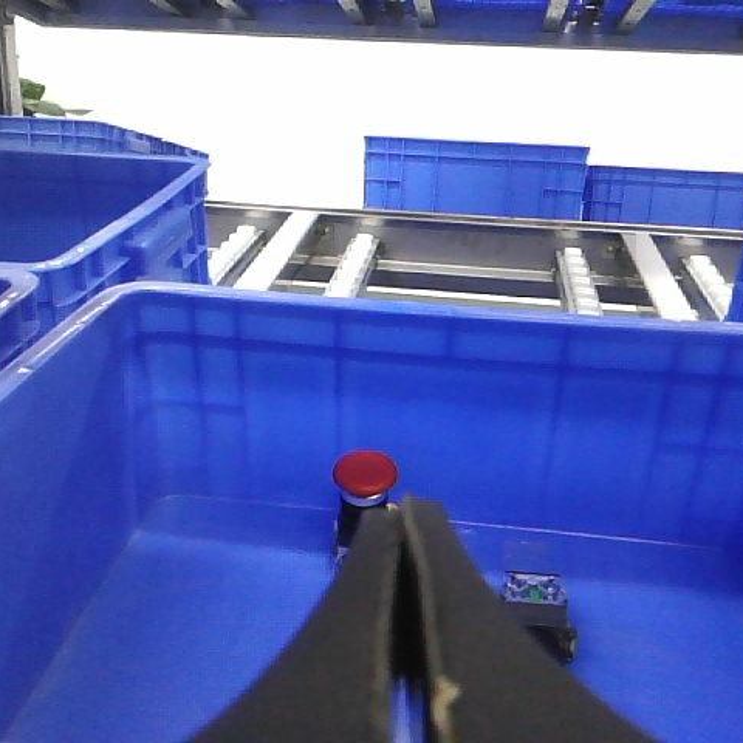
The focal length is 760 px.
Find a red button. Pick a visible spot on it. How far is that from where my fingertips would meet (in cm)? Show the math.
Where the fingertips would meet: at (403, 561), depth ~ 11.7 cm
Red button: at (364, 472), depth ~ 44.1 cm
Ahead = object depth - fingertip depth = 44.1 - 11.7 = 32.4 cm
Right of the fingertips ~ -2.1 cm
Down from the fingertips ~ 3.7 cm
Straight-line distance = sqrt(ahead**2 + right**2 + down**2) = sqrt(32.4**2 + (-2.1)**2 + 3.7**2) = 32.7 cm
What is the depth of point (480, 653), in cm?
7.5
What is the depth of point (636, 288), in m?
0.98
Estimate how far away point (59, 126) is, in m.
0.99
